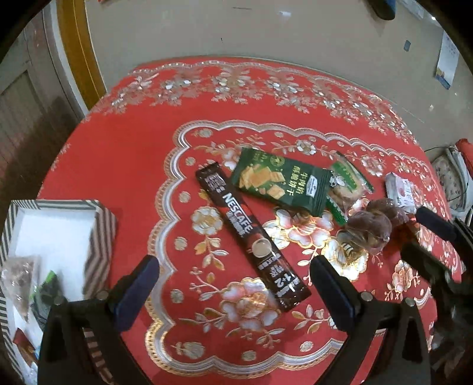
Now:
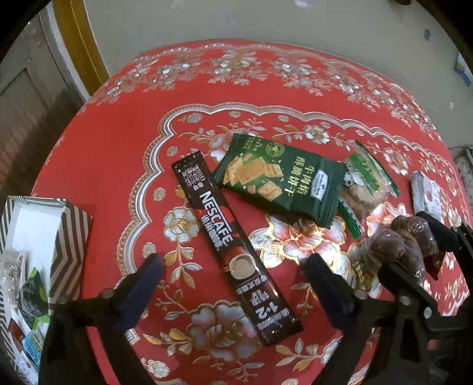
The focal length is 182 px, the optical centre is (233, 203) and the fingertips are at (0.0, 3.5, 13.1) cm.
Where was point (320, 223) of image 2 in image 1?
[314, 214]
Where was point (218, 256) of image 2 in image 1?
[242, 241]
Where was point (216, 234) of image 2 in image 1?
[240, 225]
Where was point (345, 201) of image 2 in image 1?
[331, 198]
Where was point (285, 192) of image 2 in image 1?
[287, 193]
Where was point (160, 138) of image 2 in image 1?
[177, 149]
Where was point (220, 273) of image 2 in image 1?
[244, 255]
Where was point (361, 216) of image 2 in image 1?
[344, 208]
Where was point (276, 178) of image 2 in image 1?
[280, 182]
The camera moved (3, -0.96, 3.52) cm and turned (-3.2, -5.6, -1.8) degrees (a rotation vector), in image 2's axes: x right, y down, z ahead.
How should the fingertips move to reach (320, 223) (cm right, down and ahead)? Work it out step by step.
In image 1: (314, 214)
Lens distortion: small
Corrected for the turn = (314, 214) rotated by (3.2, 5.6, 1.8) degrees = (336, 207)
Disparity in x = 336 - 320 = 16 px
Pixels from centre = 336 - 233 = 103 px
Depth = (focal length × move right - pixels from centre × move ahead) / disparity = (182 × 3 - 103 × 3.52) / 16 = (546 - 362.56) / 16 = 183.44 / 16 = 11.5 cm
Right of the camera ≈ 6.0 cm
Down from the camera ≈ 1.4 cm
Offset = (right, down, depth) - fingertips = (6.0, 1.4, 11.5) - (0.0, 3.5, 13.1) = (6.0, -2.1, -1.6) cm
Between the fingers? no
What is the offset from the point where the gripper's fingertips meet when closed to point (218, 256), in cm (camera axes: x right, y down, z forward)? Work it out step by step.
In image 1: (242, 241)
Lens distortion: small
Corrected for the turn = (242, 241) rotated by (3.2, 5.6, 1.8) degrees = (259, 231)
Disparity in x = 259 - 218 = 41 px
Pixels from centre = 259 - 233 = 26 px
Depth = (focal length × move right - pixels from centre × move ahead) / disparity = (182 × 3 - 26 × 3.52) / 41 = (546 - 91.52) / 41 = 454.48 / 41 = 11.1 cm
Right of the camera = (x - centre x) × depth / focal length = (218 - 233) × 11.1 / 182 = -0.9 cm
Down from the camera = (y - centre y) × depth / focal length = (256 - 203) × 11.1 / 182 = 3.2 cm
Offset = (right, down, depth) - fingertips = (-0.9, 3.2, 11.1) - (0.0, 3.5, 13.1) = (-0.9, -0.3, -2.0) cm
Between the fingers? yes
